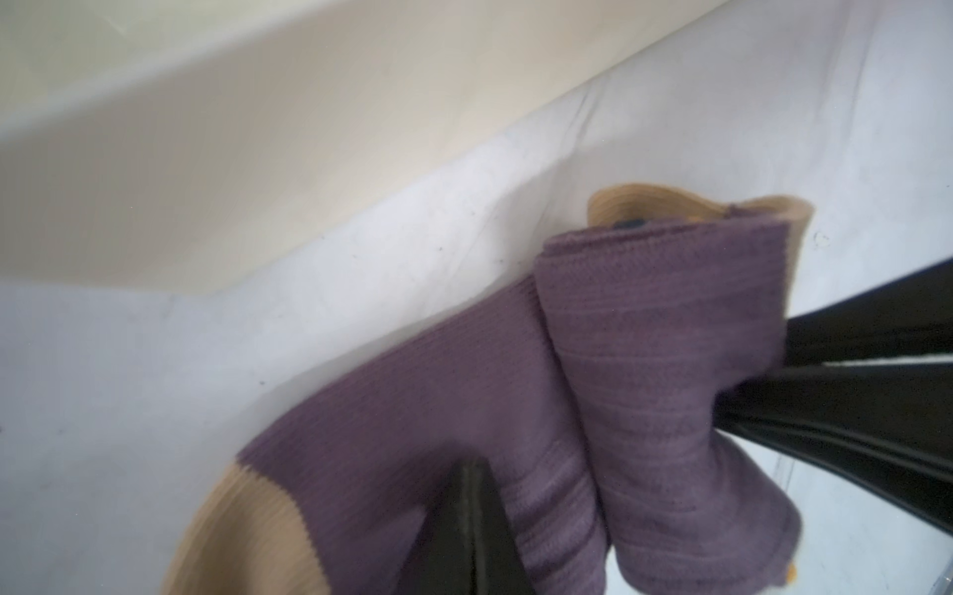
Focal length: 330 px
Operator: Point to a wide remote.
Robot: I can't spot any wide remote.
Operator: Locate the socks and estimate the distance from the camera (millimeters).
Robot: (645, 361), 75 millimeters
